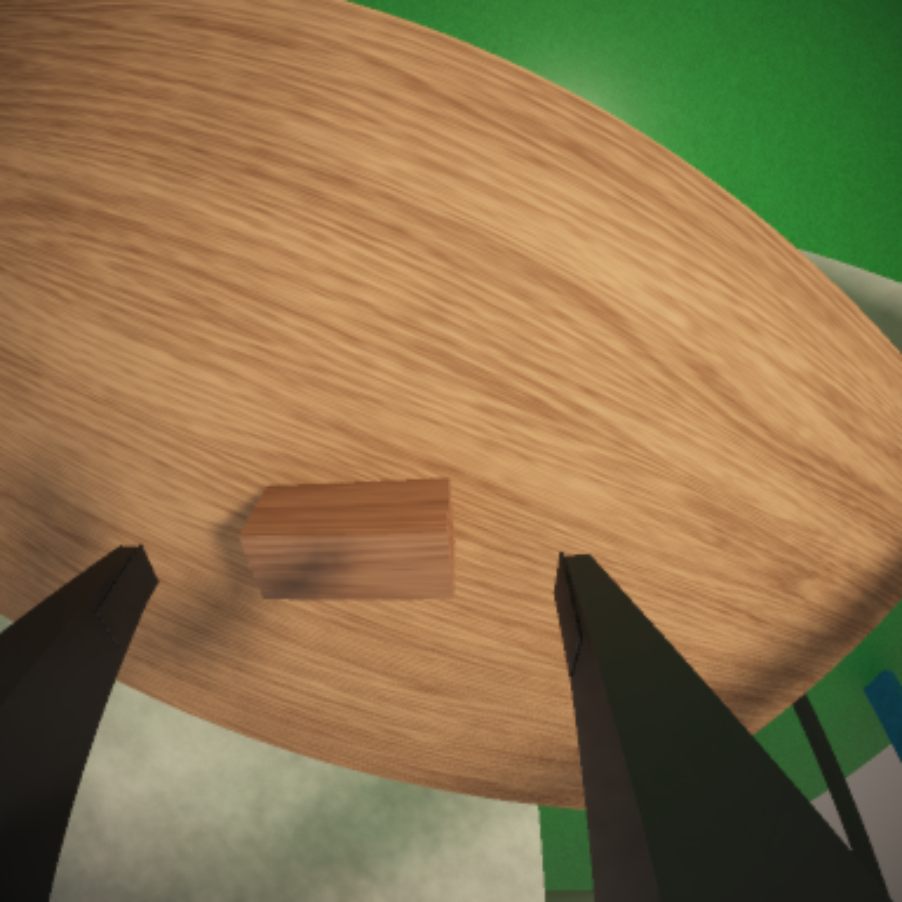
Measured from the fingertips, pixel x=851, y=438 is 28 cm away.
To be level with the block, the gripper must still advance 8 cm.
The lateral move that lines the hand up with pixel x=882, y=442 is 28 cm right.
